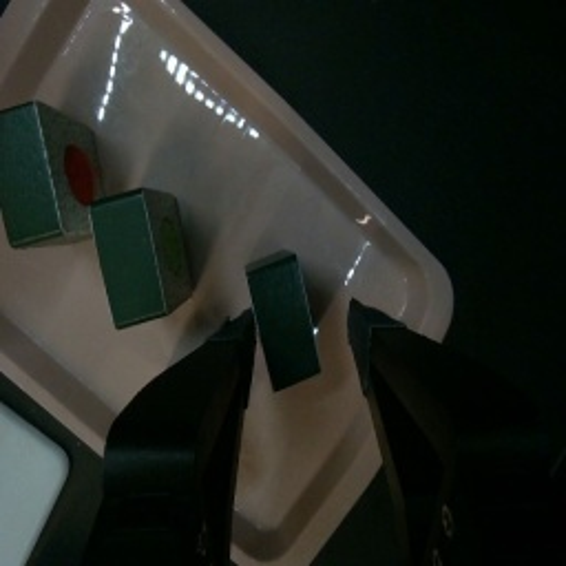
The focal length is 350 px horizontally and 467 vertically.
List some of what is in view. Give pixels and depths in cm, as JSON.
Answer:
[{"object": "pink tray", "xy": [334, 169], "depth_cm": 17.1}]

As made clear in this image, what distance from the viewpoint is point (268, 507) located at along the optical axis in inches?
7.57

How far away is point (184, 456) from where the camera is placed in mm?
71

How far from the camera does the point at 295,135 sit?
6.69 inches

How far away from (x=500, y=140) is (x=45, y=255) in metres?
0.24

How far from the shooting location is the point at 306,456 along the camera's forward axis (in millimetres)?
192

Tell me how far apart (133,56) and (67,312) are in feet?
0.34

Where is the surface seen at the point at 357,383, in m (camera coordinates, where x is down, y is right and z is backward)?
(0.041, 0.039, -0.189)

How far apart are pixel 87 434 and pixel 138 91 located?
0.425 feet

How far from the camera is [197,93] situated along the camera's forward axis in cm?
17.4

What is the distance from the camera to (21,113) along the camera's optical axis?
0.13m

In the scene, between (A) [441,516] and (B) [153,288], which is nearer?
(A) [441,516]

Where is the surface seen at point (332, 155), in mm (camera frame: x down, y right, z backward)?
(-47, 23, -171)

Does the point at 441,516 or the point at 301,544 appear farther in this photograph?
the point at 301,544

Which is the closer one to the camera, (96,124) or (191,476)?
(191,476)

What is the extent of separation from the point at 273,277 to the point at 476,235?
12.2cm

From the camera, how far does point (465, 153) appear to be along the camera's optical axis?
0.18 metres

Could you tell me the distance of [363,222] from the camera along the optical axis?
17.6 cm
